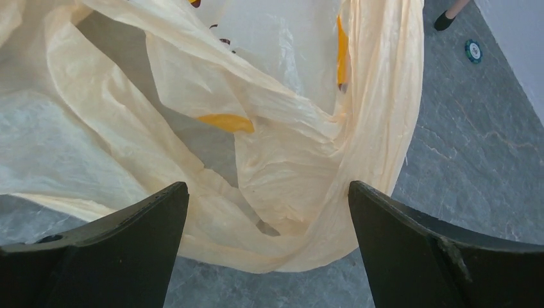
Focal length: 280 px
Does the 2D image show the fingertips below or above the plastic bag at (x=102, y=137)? Below
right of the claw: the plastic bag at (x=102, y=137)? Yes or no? No
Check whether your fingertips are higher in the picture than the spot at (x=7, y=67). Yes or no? No
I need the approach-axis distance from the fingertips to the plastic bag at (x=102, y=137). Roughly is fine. 3 centimeters
